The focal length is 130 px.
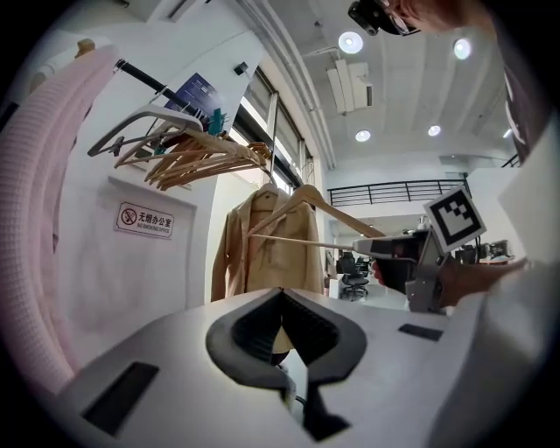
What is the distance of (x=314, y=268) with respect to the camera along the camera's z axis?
480 millimetres

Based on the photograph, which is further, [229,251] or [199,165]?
[229,251]

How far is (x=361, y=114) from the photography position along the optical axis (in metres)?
2.995

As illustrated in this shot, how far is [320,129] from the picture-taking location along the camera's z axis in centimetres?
347.7

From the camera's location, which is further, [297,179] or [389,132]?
[389,132]

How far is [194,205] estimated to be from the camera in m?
0.601

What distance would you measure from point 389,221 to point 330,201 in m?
2.249

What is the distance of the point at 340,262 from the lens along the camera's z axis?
2.900 m

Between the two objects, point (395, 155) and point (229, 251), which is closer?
point (229, 251)

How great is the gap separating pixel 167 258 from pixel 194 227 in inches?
7.91

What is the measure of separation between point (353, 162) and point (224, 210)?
520.2 cm

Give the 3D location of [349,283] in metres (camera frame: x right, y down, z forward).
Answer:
(1.536, 1.313, 2.589)

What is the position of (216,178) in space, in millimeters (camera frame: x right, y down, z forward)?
(-378, -268, 722)

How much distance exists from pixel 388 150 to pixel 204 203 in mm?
6007

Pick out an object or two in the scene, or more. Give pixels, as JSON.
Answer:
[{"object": "hanger", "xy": [305, 195]}]

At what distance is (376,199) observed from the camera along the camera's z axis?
3917 mm

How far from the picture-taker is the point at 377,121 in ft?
9.918

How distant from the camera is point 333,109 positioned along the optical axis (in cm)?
313.7
